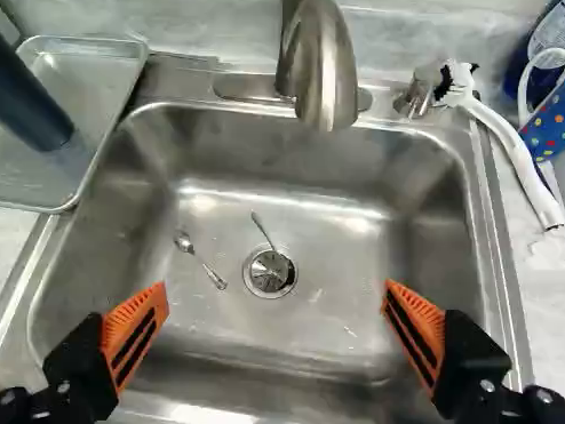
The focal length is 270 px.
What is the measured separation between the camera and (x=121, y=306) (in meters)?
0.139

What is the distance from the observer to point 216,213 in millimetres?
594

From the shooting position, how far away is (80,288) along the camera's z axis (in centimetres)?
37.3

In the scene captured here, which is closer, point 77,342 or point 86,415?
point 86,415

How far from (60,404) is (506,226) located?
479mm

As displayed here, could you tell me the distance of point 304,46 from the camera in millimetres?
218

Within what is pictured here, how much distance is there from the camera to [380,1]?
0.419 metres

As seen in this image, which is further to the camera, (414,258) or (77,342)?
(414,258)

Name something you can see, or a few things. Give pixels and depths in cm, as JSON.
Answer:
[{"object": "round drain", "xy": [269, 273], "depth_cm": 55.6}, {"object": "steel sink", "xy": [341, 341], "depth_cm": 50.2}, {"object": "curved faucet", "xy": [325, 60], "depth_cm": 20.8}, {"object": "shallow metal tray", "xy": [113, 77], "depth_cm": 46.2}]

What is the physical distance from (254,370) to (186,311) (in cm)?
17.2

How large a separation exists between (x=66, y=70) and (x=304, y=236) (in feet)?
1.770

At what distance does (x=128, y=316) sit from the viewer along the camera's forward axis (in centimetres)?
13.3

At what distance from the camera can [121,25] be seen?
0.464 metres

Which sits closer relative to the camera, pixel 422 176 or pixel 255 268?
pixel 422 176

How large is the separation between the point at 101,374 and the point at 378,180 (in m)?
0.522

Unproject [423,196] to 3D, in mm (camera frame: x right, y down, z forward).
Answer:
(250, -28, 496)

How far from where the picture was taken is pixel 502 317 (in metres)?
0.327

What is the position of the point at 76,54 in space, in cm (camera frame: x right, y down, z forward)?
(-37.2, -28.4, 48.0)
